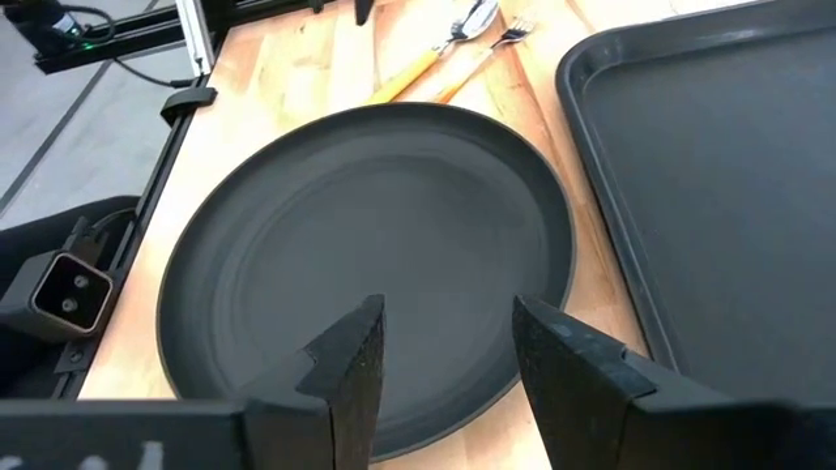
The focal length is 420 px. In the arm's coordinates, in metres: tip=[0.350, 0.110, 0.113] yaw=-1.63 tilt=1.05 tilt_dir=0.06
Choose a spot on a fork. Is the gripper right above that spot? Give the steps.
Fork: at (520, 28)
Spot straight below the gripper: (491, 436)
Error right in the image ≈ 0.070 m
Error up in the image ≈ 0.370 m
Image right, in the arm's axes = (cos(yaw), sin(yaw)) = (cos(-1.63), sin(-1.63)) = (-0.059, -0.998)
Image up, in the arm's axes = (-sin(yaw), cos(yaw)) = (0.998, -0.059)
Move = error right · image right + error up · image up = 0.070 · (-0.059, -0.998) + 0.370 · (0.998, -0.059) = (0.365, -0.092) m
Goal = tip + move = (0.350, 0.110) + (0.365, -0.092) = (0.715, 0.018) m
Distance to move = √(0.365² + (-0.092)²) = 0.376 m
Lined up (within 0.02 m)? 0.376 ≥ 0.02, so no
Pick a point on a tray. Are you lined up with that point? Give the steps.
Tray: at (698, 93)
Spot straight below the gripper: (491, 436)
Error right in the image ≈ 0.181 m
Error up in the image ≈ 0.230 m
Image right, in the arm's axes = (cos(yaw), sin(yaw)) = (cos(-1.63), sin(-1.63)) = (-0.059, -0.998)
Image up, in the arm's axes = (-sin(yaw), cos(yaw)) = (0.998, -0.059)
Move = error right · image right + error up · image up = 0.181 · (-0.059, -0.998) + 0.230 · (0.998, -0.059) = (0.219, -0.194) m
Goal = tip + move = (0.350, 0.110) + (0.219, -0.194) = (0.569, -0.084) m
Distance to move = √(0.219² + (-0.194)²) = 0.293 m
Lined up (within 0.02 m)? 0.293 ≥ 0.02, so no
